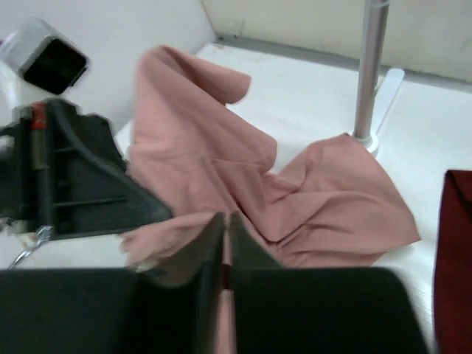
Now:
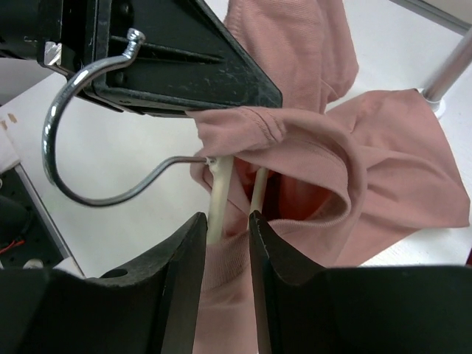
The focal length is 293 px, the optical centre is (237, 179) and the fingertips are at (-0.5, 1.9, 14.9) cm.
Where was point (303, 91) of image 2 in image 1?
[201, 195]
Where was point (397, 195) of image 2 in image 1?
[350, 228]
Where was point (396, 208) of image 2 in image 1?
[353, 239]
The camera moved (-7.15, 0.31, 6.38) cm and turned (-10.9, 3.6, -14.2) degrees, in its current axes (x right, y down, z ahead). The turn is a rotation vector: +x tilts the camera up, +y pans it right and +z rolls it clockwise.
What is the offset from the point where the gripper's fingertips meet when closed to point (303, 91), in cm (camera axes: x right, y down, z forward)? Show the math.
Match in image 1: (201, 195)
Lens distortion: small
Without the rotation = (201, 195) rotated by (10.9, -3.6, 14.2) degrees = (186, 128)
Disparity in x = 186 - 303 = -117 px
Pixels from centre = 186 - 237 = -51 px
Depth = (focal length * move right - pixels from centre * move ahead) / disparity = (293 * (-7.15) - (-51) * 6.38) / (-117) = (-2094.95 - (-325.38)) / (-117) = -1769.57 / (-117) = 15.1 cm
Right of the camera = (x - centre x) * depth / focal length = (303 - 237) * 15.1 / 293 = 3.4 cm
Down from the camera = (y - centre y) * depth / focal length = (91 - 179) * 15.1 / 293 = -4.5 cm
Offset = (right, down, depth) - fingertips = (3.4, -4.5, 15.1) - (-0.5, 1.9, 14.9) = (3.9, -6.4, 0.2) cm
Would the fingertips close on that exact spot? no
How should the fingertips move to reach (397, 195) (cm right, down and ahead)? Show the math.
Match in image 1: (350, 228)
Lens distortion: small
Without the rotation = (350, 228) rotated by (10.9, -3.6, 14.2) degrees = (319, 195)
Disparity in x = 319 - 397 = -78 px
Pixels from centre = 319 - 237 = 82 px
Depth = (focal length * move right - pixels from centre * move ahead) / disparity = (293 * (-7.15) - 82 * 6.38) / (-78) = (-2094.95 - 523.16) / (-78) = -2618.11 / (-78) = 33.6 cm
Right of the camera: about 18.7 cm
Down from the camera: about 1.9 cm
Offset = (right, down, depth) - fingertips = (18.7, 1.9, 33.6) - (-0.5, 1.9, 14.9) = (19.2, 0.0, 18.7) cm
Would the fingertips close on that exact spot? no
